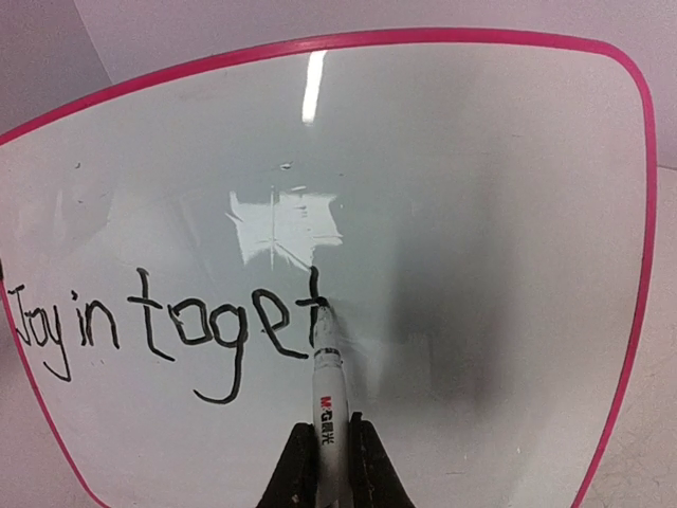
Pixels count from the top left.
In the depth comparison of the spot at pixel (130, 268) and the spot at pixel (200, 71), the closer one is the spot at pixel (200, 71).
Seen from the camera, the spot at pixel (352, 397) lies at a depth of six inches.
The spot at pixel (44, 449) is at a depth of eleven inches.
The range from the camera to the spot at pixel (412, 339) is six inches.
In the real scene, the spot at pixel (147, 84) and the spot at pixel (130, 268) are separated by three inches, point to point.
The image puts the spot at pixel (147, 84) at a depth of five inches.
